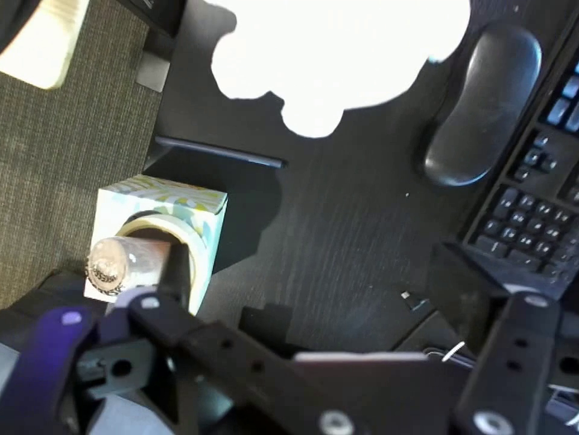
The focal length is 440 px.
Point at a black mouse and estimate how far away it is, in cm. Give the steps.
Position in the image: (471, 135)
Endpoints: (456, 94), (516, 124)
Apparent size = √((516 − 456)² + (124 − 94)²) = 67 px
Actual size ≈ 6.7 cm
Depth = focal length × actual size / apparent size = 440 × 6.7 / 67 = 44.0 cm
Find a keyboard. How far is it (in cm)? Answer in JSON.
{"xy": [541, 219], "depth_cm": 48.1}
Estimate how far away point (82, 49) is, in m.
1.223
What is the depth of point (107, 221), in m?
0.421
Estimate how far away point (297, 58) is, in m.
0.496
